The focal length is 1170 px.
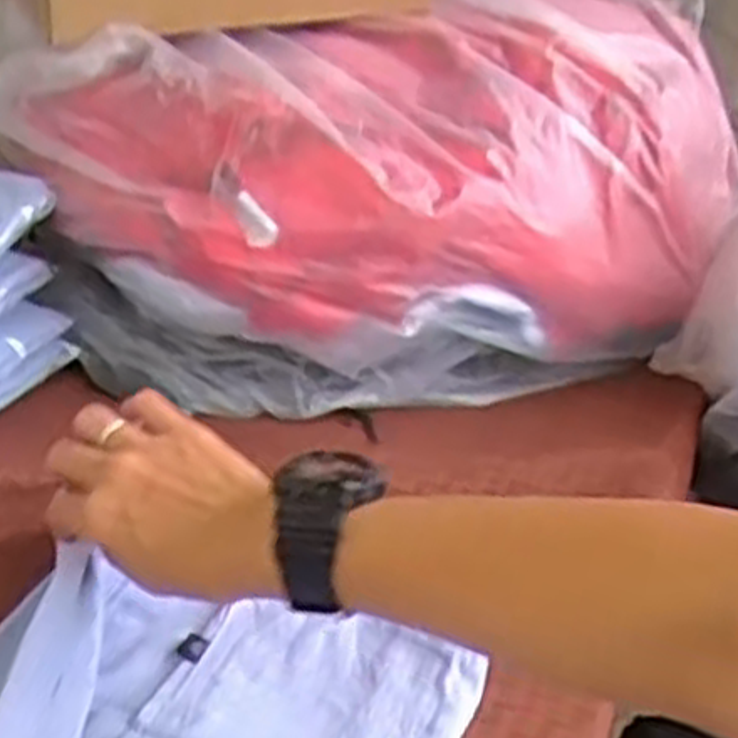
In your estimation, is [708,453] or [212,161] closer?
[212,161]

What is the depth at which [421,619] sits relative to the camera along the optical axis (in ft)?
1.52

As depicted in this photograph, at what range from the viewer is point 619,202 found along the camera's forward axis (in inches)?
31.54

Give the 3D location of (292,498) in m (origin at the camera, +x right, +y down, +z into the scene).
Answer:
(-0.032, 0.055, 0.495)

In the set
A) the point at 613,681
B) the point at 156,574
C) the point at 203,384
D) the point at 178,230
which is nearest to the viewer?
the point at 613,681

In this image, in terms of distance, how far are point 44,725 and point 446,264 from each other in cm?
36.2

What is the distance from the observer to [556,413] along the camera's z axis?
0.82m

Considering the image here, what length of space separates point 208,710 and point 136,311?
0.29 metres

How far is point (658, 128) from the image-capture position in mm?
809

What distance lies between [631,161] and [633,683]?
47.8 cm

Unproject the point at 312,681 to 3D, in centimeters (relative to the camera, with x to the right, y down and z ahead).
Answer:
(-2.9, 16.2, 60.8)

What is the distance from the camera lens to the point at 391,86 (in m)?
0.76

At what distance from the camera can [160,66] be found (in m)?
0.73

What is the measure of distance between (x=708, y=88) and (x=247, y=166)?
41.3cm

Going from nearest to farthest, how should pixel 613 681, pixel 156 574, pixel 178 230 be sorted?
pixel 613 681 < pixel 156 574 < pixel 178 230

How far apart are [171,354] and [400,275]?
0.17m

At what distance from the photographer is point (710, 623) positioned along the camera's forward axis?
0.38m

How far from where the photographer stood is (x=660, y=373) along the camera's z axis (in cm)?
88.1

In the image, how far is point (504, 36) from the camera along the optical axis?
80.3cm

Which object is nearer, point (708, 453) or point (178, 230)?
point (178, 230)

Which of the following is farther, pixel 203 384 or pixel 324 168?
pixel 203 384

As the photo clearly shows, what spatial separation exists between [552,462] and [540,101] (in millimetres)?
242

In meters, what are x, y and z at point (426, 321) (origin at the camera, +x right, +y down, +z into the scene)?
(0.037, -0.031, 0.744)
